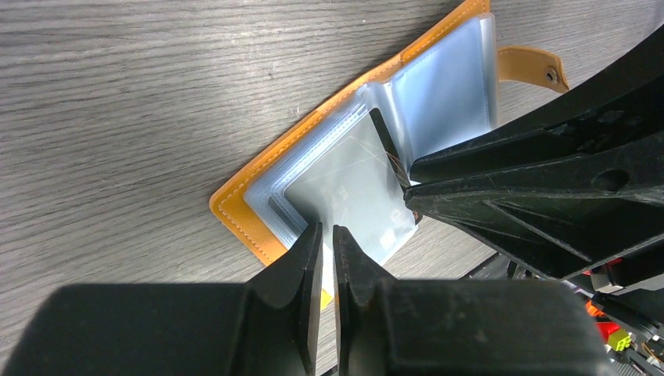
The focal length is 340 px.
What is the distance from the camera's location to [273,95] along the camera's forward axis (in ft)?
0.42

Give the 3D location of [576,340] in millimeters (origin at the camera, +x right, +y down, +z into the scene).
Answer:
(22, 14, 30)

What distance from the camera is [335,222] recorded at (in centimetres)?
15.9

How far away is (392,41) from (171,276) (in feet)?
0.45

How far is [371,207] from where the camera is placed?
6.67 inches

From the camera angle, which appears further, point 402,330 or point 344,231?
point 344,231

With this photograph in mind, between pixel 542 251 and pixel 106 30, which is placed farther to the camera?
pixel 542 251

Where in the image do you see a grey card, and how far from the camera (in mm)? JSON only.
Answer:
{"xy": [352, 191], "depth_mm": 158}

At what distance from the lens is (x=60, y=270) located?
10.9cm

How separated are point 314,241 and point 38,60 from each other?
9.2 centimetres

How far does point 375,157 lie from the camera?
6.22 inches

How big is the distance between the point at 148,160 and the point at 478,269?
0.32 metres

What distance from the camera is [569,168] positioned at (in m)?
0.12

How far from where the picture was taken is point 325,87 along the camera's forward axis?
0.455ft

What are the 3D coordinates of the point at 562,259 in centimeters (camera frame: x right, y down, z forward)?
(10.5, 3.3, 15.3)

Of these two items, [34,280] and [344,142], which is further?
[344,142]

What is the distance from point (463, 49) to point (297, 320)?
5.87 inches

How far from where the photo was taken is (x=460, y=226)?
0.540 ft
